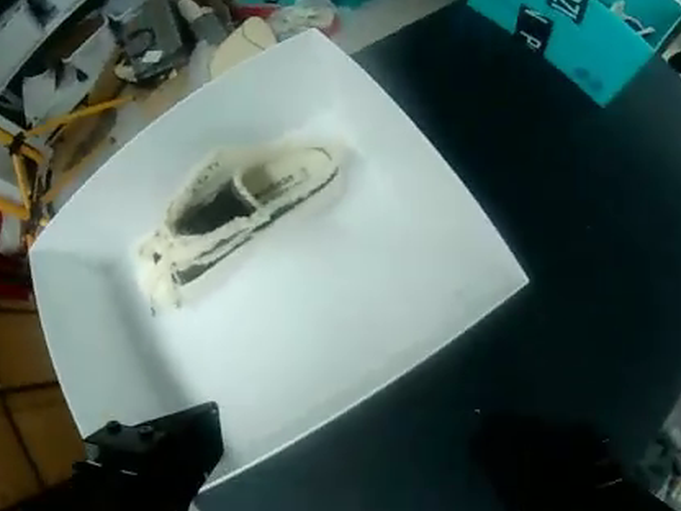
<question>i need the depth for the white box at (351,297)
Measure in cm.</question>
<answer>approx. 35.4 centimetres</answer>
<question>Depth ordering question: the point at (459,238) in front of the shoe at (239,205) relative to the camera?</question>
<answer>yes</answer>
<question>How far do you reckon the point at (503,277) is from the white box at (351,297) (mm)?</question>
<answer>approx. 166 millimetres</answer>
